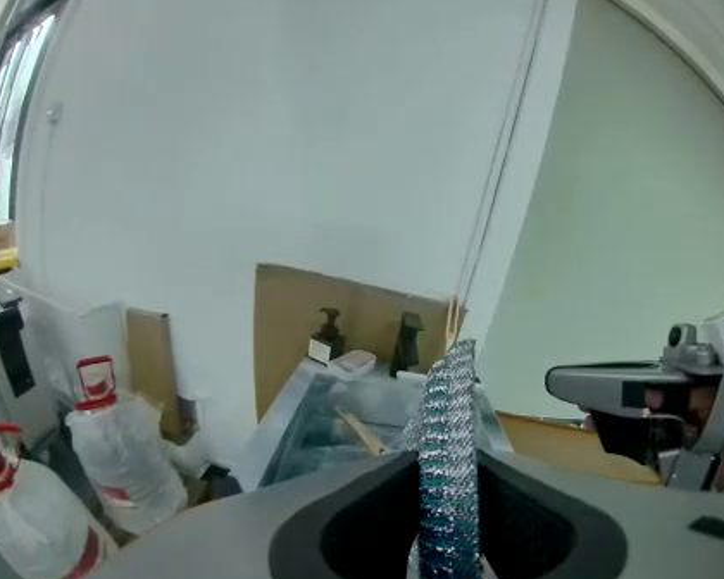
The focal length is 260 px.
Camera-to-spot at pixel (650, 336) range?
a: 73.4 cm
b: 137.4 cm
a
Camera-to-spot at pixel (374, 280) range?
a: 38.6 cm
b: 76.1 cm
b
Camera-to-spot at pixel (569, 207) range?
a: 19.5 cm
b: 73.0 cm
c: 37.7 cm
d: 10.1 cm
b
